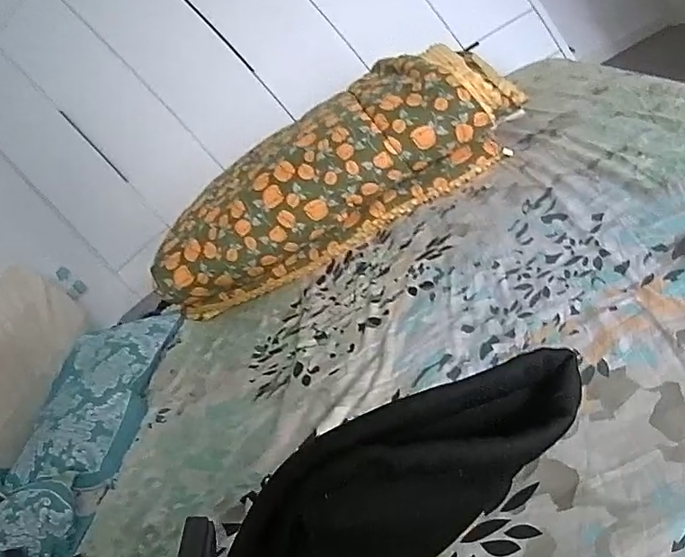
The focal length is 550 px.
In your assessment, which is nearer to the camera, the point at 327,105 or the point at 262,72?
the point at 327,105

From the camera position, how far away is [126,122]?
7.608 feet

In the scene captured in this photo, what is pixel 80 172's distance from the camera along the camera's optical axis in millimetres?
2407

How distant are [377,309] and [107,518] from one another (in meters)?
0.644

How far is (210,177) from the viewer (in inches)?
96.70

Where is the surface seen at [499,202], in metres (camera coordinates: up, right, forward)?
(0.139, 0.276, 0.947)

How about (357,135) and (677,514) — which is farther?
(357,135)

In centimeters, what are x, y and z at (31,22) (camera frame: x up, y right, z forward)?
(124.9, -130.9, 205.5)

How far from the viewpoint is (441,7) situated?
2105 mm

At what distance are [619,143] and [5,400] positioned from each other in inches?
64.58

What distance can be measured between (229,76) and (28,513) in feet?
6.197

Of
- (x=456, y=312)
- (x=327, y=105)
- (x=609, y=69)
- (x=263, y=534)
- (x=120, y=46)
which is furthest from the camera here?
(x=120, y=46)

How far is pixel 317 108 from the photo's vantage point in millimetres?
1385

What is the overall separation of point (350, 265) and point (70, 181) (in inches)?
72.77

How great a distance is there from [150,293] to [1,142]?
110.0cm

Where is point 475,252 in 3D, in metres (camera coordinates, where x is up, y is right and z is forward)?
(0.046, 0.211, 0.862)

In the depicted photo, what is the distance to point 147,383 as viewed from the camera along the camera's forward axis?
142.8cm

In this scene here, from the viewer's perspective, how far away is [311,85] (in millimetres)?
2273

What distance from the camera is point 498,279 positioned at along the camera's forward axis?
2.476ft

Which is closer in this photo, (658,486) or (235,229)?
(658,486)

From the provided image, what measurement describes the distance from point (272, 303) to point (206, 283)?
16.8 cm

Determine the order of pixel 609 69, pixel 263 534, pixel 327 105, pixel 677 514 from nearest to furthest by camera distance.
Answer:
pixel 263 534 → pixel 677 514 → pixel 609 69 → pixel 327 105

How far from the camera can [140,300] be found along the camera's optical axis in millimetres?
2572
